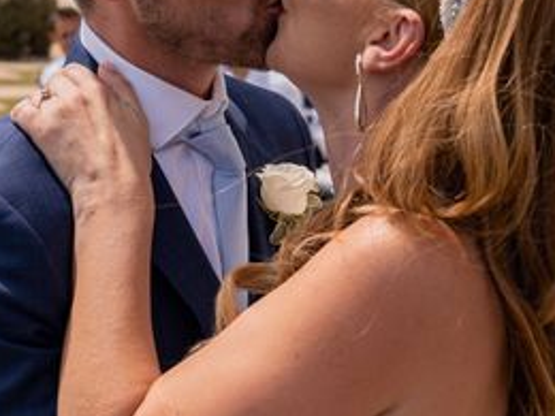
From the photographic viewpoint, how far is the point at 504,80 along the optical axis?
196 centimetres

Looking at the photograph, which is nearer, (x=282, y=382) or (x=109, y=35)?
(x=282, y=382)

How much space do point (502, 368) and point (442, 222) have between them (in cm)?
22

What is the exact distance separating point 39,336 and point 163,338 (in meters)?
0.21

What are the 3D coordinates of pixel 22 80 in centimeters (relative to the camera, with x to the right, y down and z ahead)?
(-369, -185, 2337)

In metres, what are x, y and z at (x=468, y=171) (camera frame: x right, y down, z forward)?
(0.23, -0.04, 1.93)

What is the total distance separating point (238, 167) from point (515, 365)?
24.2 inches

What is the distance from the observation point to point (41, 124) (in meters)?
2.17

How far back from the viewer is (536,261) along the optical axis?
2.02 meters

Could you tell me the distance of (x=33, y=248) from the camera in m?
2.06

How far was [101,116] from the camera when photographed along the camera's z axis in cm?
219

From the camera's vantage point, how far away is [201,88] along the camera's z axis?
239 cm

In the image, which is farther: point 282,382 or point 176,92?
point 176,92

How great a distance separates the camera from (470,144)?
1918 mm

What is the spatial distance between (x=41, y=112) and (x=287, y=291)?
49 cm

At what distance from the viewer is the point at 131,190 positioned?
6.94 feet

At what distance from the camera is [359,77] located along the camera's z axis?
2.16 metres

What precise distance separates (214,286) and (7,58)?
25.0 m

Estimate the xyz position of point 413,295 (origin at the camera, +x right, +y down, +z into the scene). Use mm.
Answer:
(159, 103, 1904)

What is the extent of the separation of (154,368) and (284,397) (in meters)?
0.21
